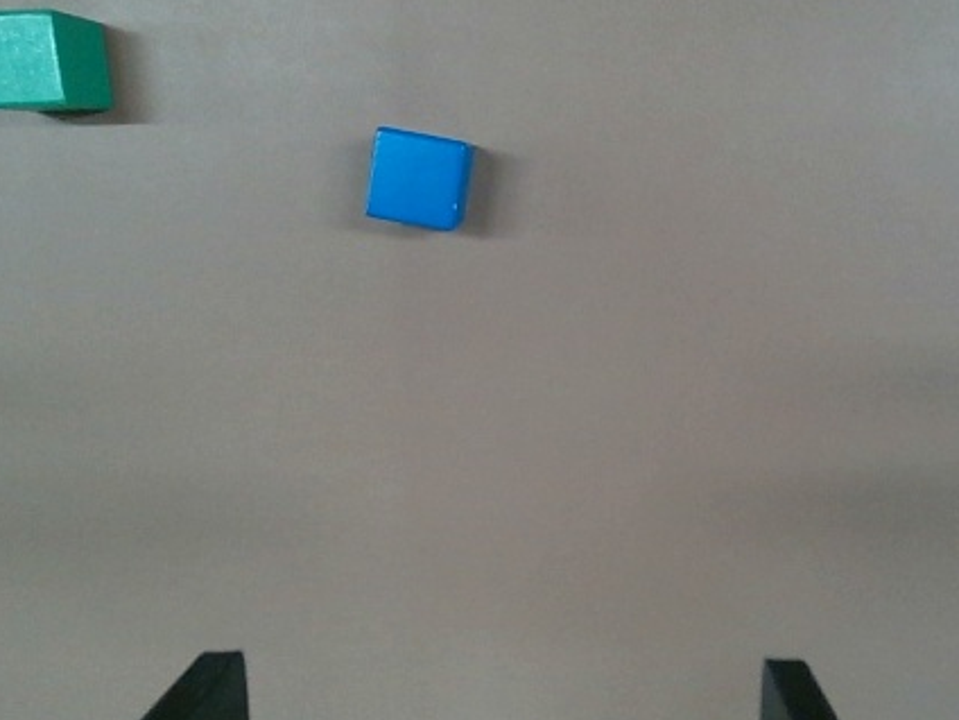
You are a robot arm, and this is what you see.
**Question:** If I drag the green block at (39, 62) straight away from the blue block at (421, 170), which way does it move in the image, left or right? Answer in JSON.
**Answer:** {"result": "left"}

**Question:** Switching this landscape shot to portrait by rotating it 90 degrees to the right, is the blue block at (421, 170) above or below the green block at (39, 62)? Answer in JSON.
**Answer:** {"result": "below"}

